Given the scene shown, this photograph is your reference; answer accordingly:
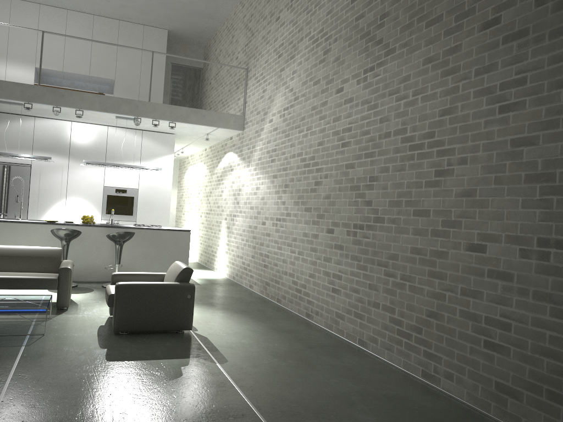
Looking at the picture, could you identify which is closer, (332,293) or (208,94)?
(332,293)

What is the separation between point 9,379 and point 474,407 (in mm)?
3468

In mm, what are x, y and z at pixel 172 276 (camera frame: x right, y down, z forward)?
(-1236, 748, 5549)

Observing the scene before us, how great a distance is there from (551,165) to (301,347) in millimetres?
2983

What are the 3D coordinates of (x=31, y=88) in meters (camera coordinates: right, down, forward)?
(-4.26, -2.09, 8.31)

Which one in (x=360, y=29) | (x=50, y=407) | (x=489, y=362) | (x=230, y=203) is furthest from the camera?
(x=230, y=203)

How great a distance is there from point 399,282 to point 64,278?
406 cm

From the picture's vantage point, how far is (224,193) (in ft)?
35.5

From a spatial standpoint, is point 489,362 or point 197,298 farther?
point 197,298

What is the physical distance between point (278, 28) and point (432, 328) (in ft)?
19.5

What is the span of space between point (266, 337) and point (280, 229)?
2444 mm

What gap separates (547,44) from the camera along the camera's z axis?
3299 mm

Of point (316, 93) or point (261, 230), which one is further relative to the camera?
point (261, 230)

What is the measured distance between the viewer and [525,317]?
3.31 meters

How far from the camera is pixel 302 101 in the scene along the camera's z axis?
7097 millimetres

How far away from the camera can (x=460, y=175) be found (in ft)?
13.1

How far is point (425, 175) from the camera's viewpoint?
4.40 m

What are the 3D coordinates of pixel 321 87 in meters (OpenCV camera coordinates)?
(0.54, -1.66, 6.55)

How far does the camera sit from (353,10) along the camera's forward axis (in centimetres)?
585

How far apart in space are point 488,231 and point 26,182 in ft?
29.2

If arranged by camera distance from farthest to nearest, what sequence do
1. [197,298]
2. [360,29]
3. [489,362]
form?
[197,298], [360,29], [489,362]

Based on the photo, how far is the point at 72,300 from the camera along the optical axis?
264 inches

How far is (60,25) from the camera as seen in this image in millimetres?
11750
